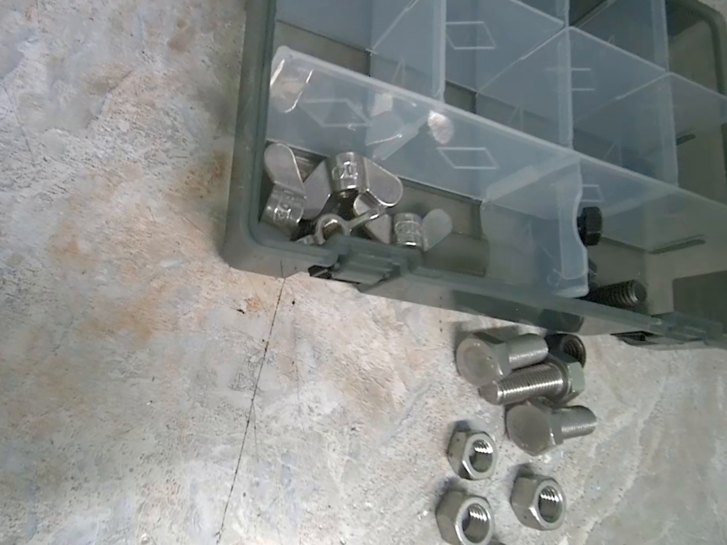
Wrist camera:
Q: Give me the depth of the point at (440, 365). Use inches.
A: Roughly 10.1 in.
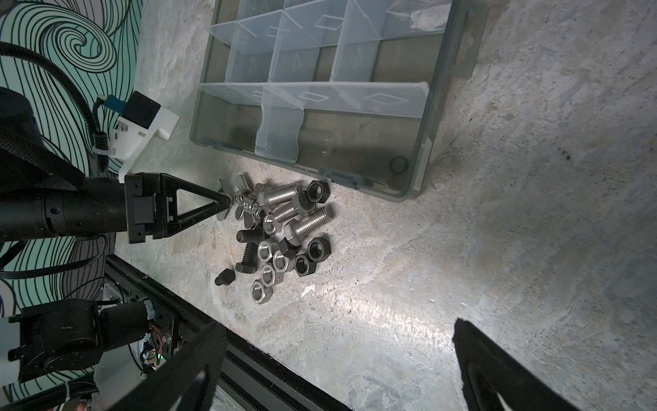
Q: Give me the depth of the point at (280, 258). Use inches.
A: Roughly 10.2 in.
